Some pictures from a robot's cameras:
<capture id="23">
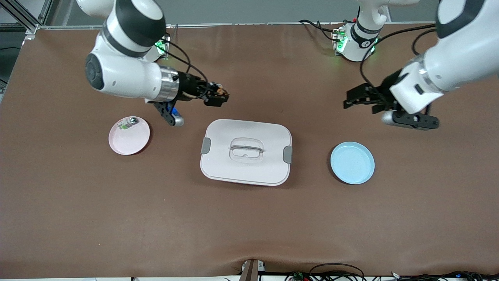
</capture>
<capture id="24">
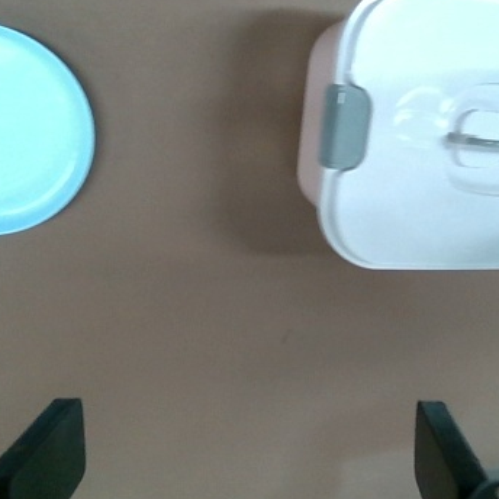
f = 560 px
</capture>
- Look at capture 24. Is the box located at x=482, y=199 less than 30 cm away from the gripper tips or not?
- No
